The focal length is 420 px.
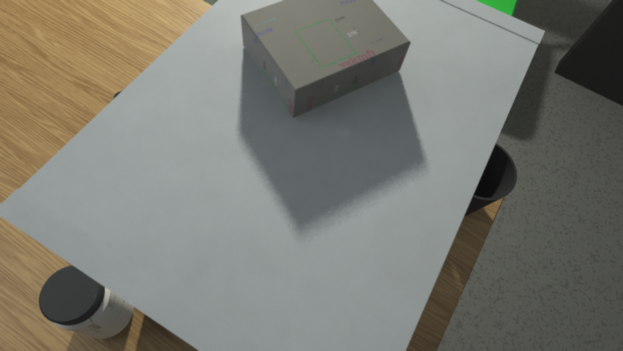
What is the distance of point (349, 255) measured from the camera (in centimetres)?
23.2

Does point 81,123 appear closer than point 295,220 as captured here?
No

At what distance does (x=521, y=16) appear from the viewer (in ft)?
6.54

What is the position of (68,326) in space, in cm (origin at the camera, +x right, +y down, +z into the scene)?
(-23.4, 14.6, 40.2)

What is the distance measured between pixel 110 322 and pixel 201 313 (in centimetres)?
28.9

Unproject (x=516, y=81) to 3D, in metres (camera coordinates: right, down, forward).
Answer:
(0.148, -0.068, 0.302)

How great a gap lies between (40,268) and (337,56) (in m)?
0.47

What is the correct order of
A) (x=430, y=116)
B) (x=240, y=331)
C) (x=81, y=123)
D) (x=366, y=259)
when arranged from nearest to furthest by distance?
(x=240, y=331)
(x=366, y=259)
(x=430, y=116)
(x=81, y=123)

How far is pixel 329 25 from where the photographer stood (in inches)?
10.73

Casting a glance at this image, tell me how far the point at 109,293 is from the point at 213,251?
25.7 centimetres

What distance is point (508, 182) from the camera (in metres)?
0.53

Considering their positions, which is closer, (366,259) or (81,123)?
(366,259)

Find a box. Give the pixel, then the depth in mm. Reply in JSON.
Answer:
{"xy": [322, 49], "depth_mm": 262}

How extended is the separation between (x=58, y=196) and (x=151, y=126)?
0.07 metres

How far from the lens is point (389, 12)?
324 millimetres

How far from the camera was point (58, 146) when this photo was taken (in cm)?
58.7

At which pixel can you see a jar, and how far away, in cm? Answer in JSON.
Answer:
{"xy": [83, 304], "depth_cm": 39.5}

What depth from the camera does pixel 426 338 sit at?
509 mm

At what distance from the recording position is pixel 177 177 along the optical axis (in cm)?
24.5
